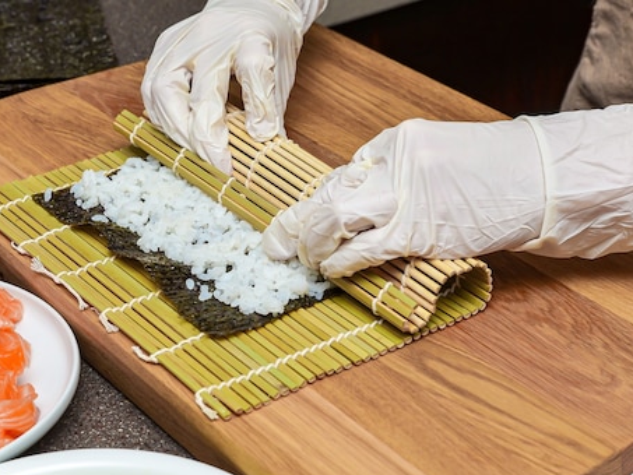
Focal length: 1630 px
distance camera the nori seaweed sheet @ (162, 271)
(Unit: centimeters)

100.0 cm, roughly.

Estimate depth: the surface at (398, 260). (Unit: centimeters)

97.6 cm.

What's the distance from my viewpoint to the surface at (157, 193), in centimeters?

Approximately 106.8 cm.

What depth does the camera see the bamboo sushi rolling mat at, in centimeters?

95.5 cm or so.

